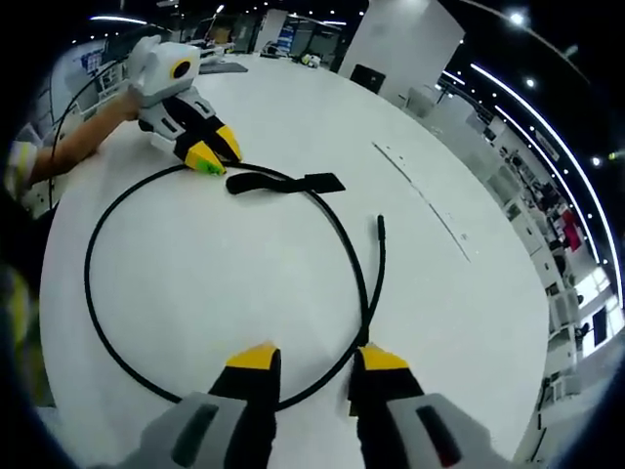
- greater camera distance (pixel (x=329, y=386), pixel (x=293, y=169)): Pixel (x=293, y=169)
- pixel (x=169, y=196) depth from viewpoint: 169 millimetres
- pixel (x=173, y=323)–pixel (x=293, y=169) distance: 214 millimetres
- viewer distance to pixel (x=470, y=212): 377 millimetres
